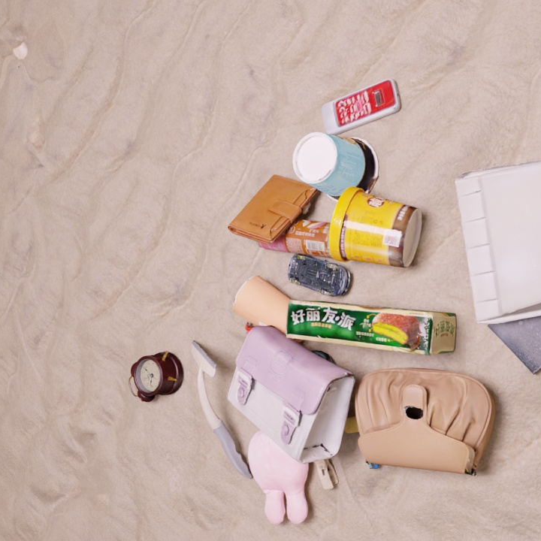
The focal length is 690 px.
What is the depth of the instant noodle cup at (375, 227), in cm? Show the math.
Opposite edges: (329, 227), (421, 227)
Real size parallel to the image plane ≈ 14.2 cm
Apparent size = 421 − 329 = 92 px
Depth = focal length × real size / apparent size = 690 × 14.2 / 92 = 106.5 cm
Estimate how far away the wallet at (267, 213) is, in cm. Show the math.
Opposite edges: (298, 181), (247, 238)
Real size parallel to the image plane ≈ 12.8 cm
Apparent size = √((298 − 247)² + (238 − 181)²) = 76 px
Depth = focal length × real size / apparent size = 690 × 12.8 / 76 = 116.2 cm
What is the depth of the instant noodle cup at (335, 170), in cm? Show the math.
Opposite edges: (292, 165), (378, 165)
Real size parallel to the image plane ≈ 13.6 cm
Apparent size = 378 − 292 = 86 px
Depth = focal length × real size / apparent size = 690 × 13.6 / 86 = 109.1 cm
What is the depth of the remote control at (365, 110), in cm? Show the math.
Opposite edges: (323, 121), (399, 93)
Real size parallel to the image plane ≈ 13.3 cm
Apparent size = √((399 − 323)² + (121 − 93)²) = 81 px
Depth = focal length × real size / apparent size = 690 × 13.3 / 81 = 113.3 cm
